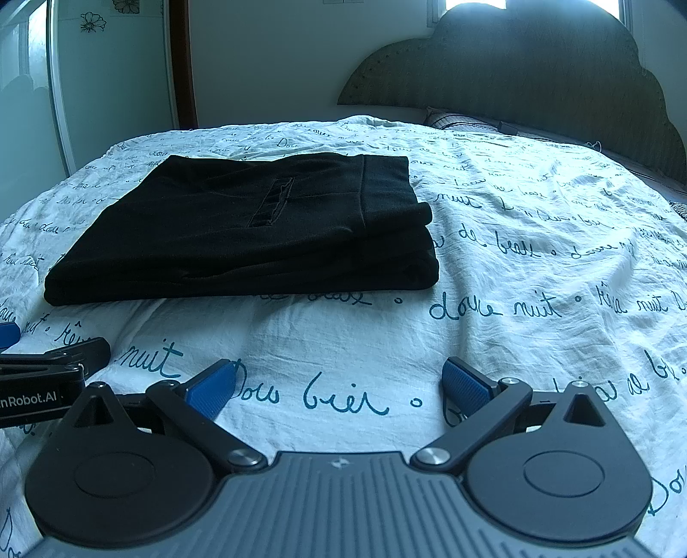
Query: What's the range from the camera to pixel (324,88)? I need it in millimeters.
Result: 1184mm.
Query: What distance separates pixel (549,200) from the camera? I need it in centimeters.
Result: 27.7cm.
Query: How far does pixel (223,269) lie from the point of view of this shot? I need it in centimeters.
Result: 15.9cm.
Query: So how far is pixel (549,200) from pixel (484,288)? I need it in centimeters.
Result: 20.1cm.
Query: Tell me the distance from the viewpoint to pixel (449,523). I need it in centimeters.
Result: 3.7cm.
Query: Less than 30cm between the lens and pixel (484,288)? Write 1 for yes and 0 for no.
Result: 1
